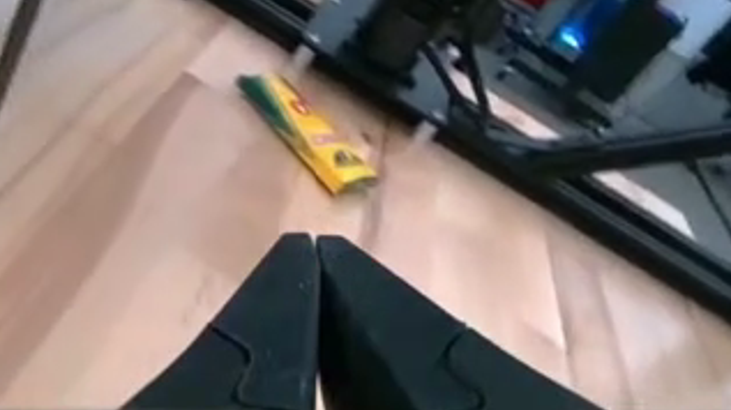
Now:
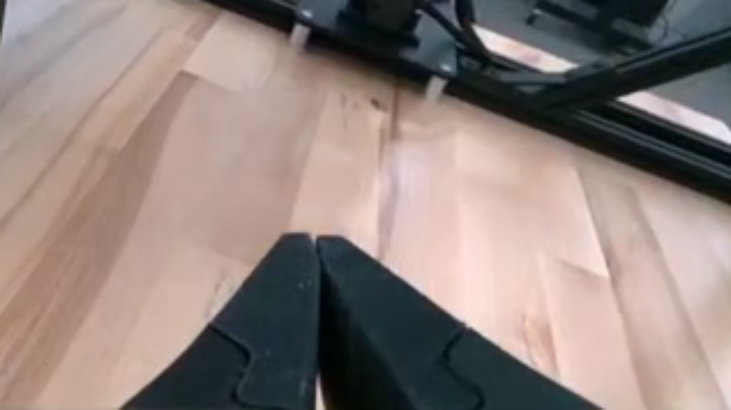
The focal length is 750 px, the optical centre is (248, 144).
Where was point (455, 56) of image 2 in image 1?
[447, 105]
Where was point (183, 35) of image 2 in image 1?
[190, 36]
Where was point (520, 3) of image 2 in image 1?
[493, 58]
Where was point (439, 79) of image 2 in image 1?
[429, 124]
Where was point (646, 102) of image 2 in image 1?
[616, 181]
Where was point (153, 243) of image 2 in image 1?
[141, 241]
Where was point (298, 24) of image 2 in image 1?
[304, 46]
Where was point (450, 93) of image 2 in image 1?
[438, 140]
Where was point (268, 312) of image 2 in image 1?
on the gripper
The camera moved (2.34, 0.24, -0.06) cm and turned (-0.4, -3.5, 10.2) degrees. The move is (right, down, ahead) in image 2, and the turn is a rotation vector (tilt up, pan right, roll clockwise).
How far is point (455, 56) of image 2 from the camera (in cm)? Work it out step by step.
Same point in image 1: (447, 105)
Lens distortion: small
Without the rotation = (447, 105) rotated by (0.4, 3.5, -10.2) degrees = (486, 60)
Parallax in x = 486 − 455 = 31 px
Pixels from centre = 486 − 248 = 238 px
Depth = (focal length × move right − pixels from centre × move ahead) ÷ parallax = (750 × 2.34 − 238 × (-0.06)) ÷ 31 = (1755 − (-14.28)) ÷ 31 = 1769.28 ÷ 31 = 57.1 cm
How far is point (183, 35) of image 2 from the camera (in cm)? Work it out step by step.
Same point in image 1: (190, 36)
Lens distortion: small
Without the rotation = (190, 36) rotated by (0.4, 3.5, -10.2) degrees = (217, 39)
Parallax in x = 217 − 183 = 34 px
Pixels from centre = 217 − 248 = -31 px
Depth = (focal length × move right − pixels from centre × move ahead) ÷ parallax = (750 × 2.34 − (-31) × (-0.06)) ÷ 34 = (1755 − 1.86) ÷ 34 = 1753.14 ÷ 34 = 51.6 cm
